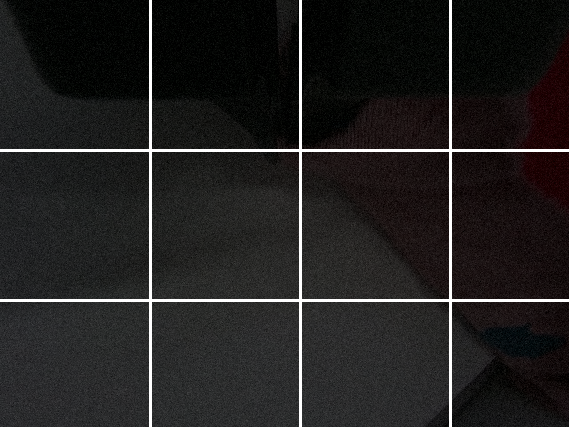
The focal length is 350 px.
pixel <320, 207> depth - 7.1 inches
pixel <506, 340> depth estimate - 10.0 inches
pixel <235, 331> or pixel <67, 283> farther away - pixel <235, 331>
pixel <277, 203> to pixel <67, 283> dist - 3.5 inches
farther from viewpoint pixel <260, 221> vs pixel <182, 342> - pixel <260, 221>
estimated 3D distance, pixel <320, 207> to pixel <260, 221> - 1.5 inches
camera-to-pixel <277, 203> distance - 6.4 inches
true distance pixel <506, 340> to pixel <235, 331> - 8.6 inches
